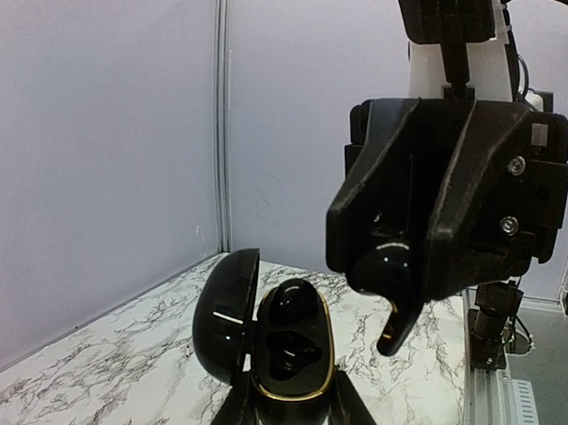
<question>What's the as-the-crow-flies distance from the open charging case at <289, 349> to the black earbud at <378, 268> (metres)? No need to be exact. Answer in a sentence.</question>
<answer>The Euclidean distance from the open charging case at <289, 349> to the black earbud at <378, 268> measures 0.04 m.</answer>
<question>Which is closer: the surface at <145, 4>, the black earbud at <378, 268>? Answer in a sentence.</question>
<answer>Of the two, the surface at <145, 4> and the black earbud at <378, 268>, the one nearest the camera is the black earbud at <378, 268>.</answer>
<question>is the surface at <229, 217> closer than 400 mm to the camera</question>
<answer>nope</answer>
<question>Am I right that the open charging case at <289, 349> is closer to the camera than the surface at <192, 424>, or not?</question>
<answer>yep</answer>
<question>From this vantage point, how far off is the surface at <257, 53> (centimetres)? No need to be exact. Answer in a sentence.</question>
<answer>In this image, the depth of the surface at <257, 53> is roughly 84 cm.</answer>
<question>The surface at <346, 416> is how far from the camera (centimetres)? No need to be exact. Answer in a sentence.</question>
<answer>The surface at <346, 416> has a depth from the camera of 6 cm.</answer>
